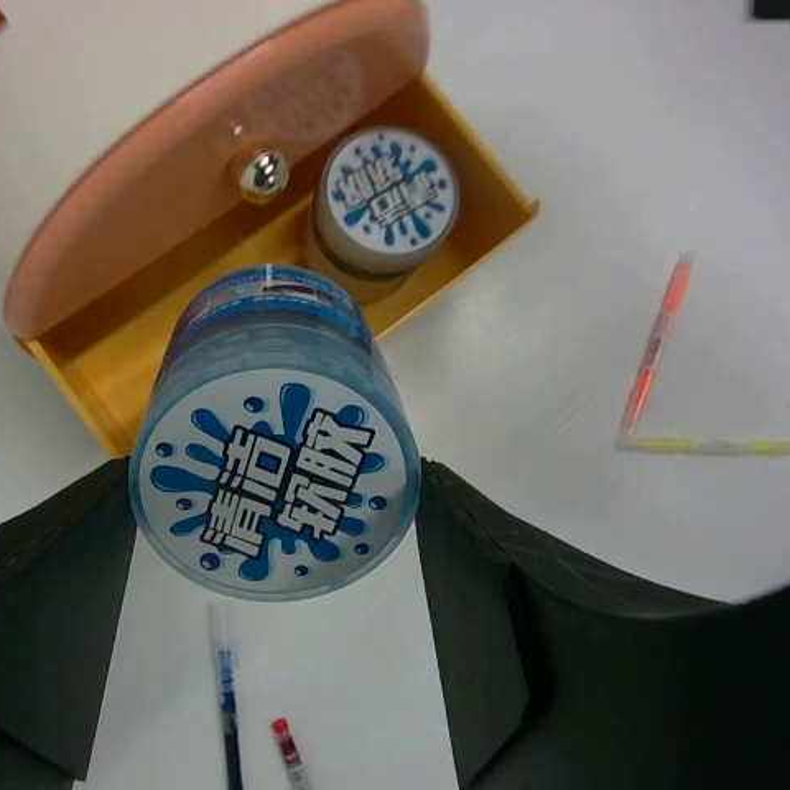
Operator: Can the hand, opened 0.4 in, get around the small round knob?
Robot: nope
Operator: Which is nearer to us in this shot, the red pen at (288, 756) or the small round knob?
Robot: Looks like the small round knob.
